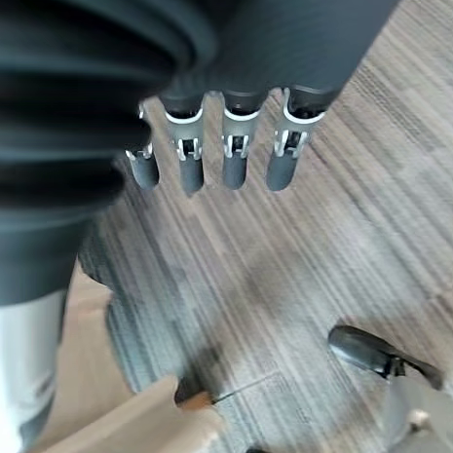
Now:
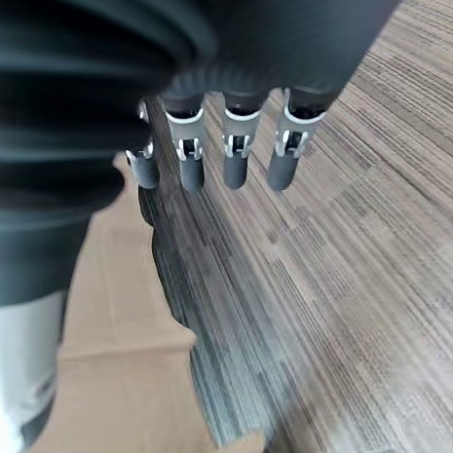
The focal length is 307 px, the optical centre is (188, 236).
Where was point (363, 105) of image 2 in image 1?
hidden
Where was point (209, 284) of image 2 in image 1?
[124, 239]
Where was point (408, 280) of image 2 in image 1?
[301, 233]
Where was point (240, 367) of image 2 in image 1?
[154, 317]
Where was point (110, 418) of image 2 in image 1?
hidden
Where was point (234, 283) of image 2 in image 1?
[150, 238]
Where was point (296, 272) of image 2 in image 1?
[209, 226]
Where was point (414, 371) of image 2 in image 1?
[300, 308]
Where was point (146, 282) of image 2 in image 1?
hidden
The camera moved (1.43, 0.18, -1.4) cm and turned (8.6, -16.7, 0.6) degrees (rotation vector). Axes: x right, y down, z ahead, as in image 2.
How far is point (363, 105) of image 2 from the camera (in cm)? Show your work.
Match in image 1: hidden, so can't triangulate
Depth ≈ 65.2 cm
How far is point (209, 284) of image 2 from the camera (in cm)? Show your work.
Match in image 1: (124, 239)
Lens distortion: small
Without the rotation = (124, 239) rotated by (-8.6, 16.7, -0.6) degrees = (215, 286)
Shift in x = 215 - 209 = 6 px, too small to triangulate
Depth ≈ 83.0 cm
